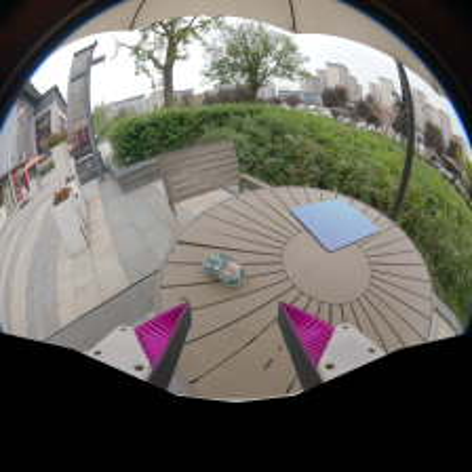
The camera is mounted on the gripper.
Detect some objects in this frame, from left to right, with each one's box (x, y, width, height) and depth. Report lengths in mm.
- brown wooden chair: [158, 141, 112, 93], 995 mm
- green toy car: [202, 255, 42, 32], 364 mm
- blue square mat: [291, 200, 86, 51], 507 mm

